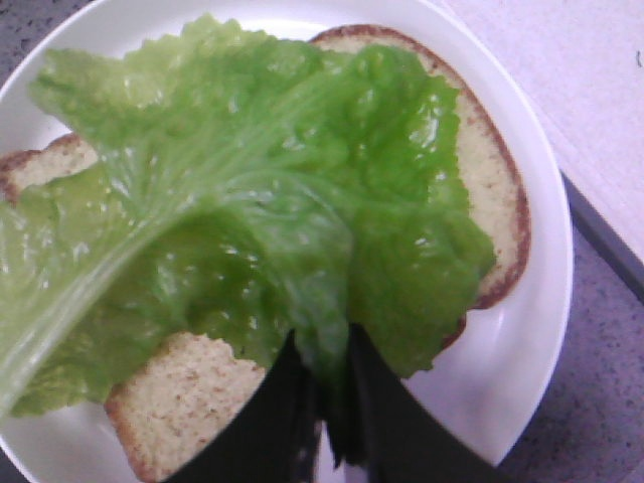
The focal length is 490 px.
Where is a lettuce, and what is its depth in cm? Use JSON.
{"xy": [274, 190], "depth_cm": 11.3}
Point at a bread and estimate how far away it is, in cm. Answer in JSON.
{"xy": [173, 407], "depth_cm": 13.9}
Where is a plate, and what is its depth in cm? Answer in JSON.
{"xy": [484, 387], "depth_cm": 15.6}
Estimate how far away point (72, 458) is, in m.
0.15
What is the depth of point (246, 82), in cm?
13.1
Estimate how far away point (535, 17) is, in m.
0.18
